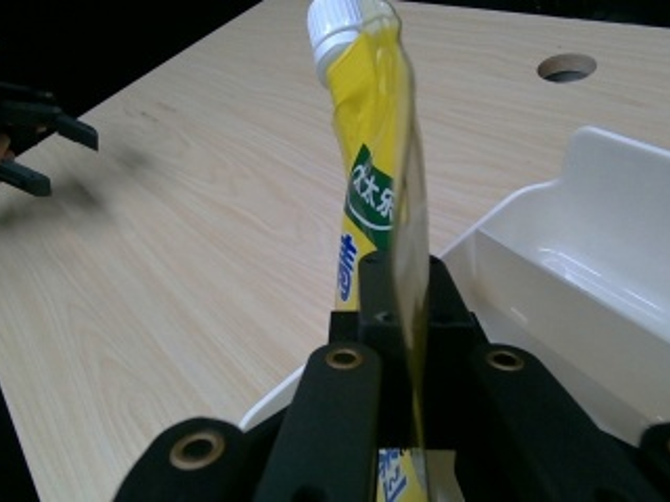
How far does the spot at (149, 141) lie from the point of view of this shot?
A: 12.0 inches B: 21.6 inches
B
Depth estimate for the spot at (539, 321), please.
A: 9.2 inches B: 15.5 inches
A
what depth is the white bin at (664, 260) at
A: 2.5 inches B: 4.6 inches C: 15.7 inches D: 8.5 inches
D
Camera-to-spot at (447, 151) range?
A: 8.2 inches B: 14.8 inches C: 26.6 inches
B
